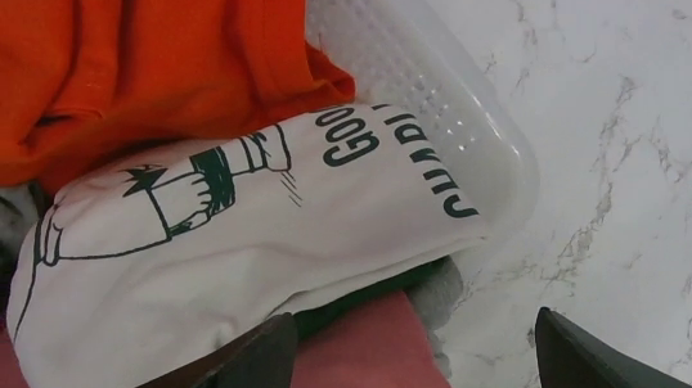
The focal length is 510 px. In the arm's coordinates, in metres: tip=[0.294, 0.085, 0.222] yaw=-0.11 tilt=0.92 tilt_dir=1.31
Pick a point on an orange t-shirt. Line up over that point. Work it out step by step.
Orange t-shirt: pixel (130, 49)
Spot straight below the gripper: (380, 309)
Gap right in the image: about -0.110 m
Gap up in the image: about 0.116 m
Image right, in the arm's axes = (cos(yaw), sin(yaw)) = (cos(-0.11), sin(-0.11)) = (0.994, -0.110)
Image up, in the arm's axes = (-sin(yaw), cos(yaw)) = (0.110, 0.994)
Move = gap right * image right + gap up * image up = -0.110 * (0.994, -0.110) + 0.116 * (0.110, 0.994) = (-0.097, 0.127) m
Goal = tip + move = (0.294, 0.085) + (-0.097, 0.127) = (0.197, 0.212) m
Distance to move = sqrt((-0.097)^2 + 0.127^2) = 0.160 m
Lined up before moving (within 0.02 m)? 0.160 >= 0.02, so no
